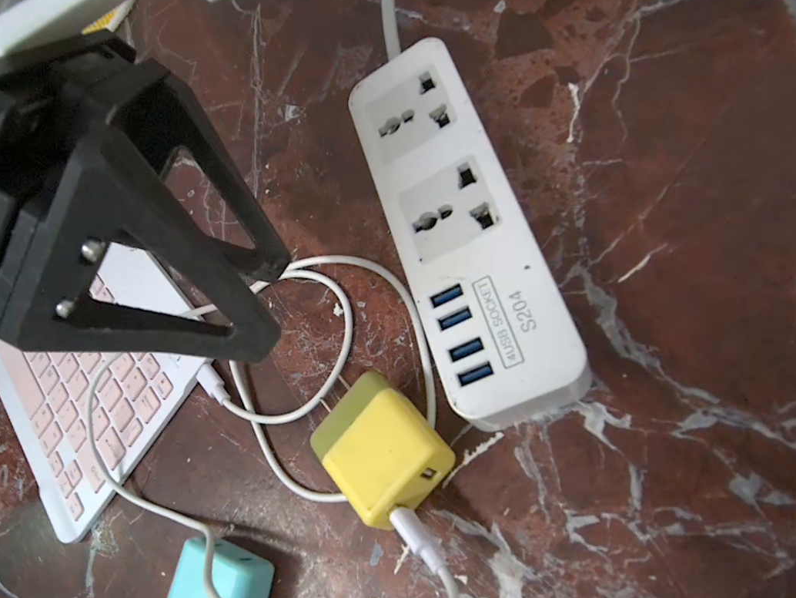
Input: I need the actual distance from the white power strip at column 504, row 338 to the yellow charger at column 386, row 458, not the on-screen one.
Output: Looks like 6.0 cm.
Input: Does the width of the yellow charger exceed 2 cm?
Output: Yes.
